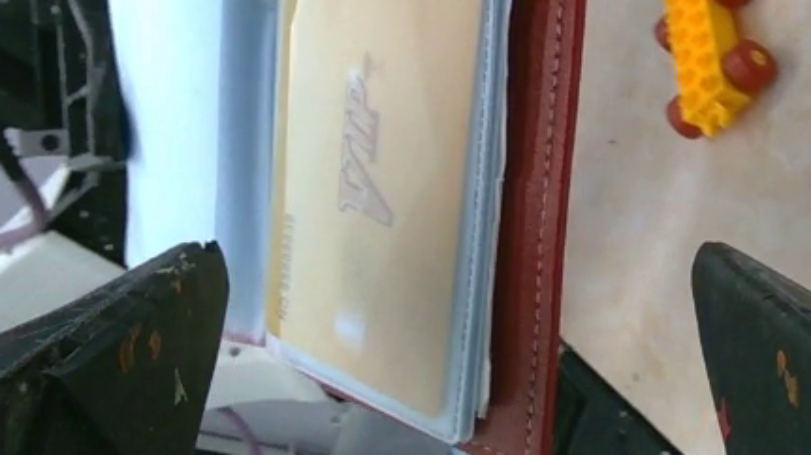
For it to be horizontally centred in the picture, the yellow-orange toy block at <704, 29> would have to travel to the left.
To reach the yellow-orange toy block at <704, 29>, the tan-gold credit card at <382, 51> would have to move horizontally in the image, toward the right.
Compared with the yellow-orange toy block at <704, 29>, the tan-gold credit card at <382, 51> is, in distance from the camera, closer.
